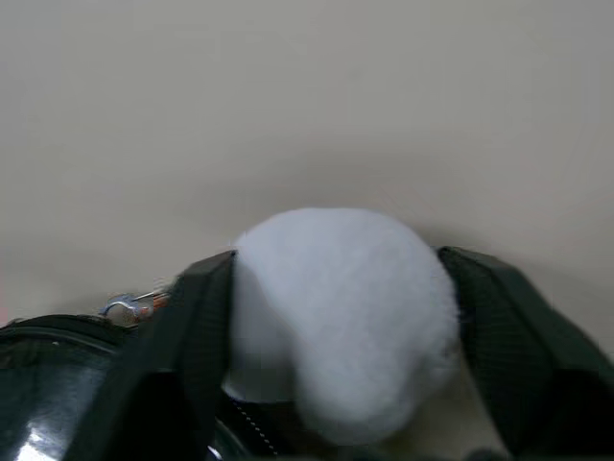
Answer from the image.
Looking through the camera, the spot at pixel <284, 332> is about 8.0 centimeters away.
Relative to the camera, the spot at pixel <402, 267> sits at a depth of 7.9 centimeters.
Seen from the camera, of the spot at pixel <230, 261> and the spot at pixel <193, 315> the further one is the spot at pixel <230, 261>.
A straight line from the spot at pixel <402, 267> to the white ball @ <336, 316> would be 1.7 centimeters long.
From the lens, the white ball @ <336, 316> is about 7.7 centimeters away.
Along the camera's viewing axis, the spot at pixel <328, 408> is 7.6 centimeters out.
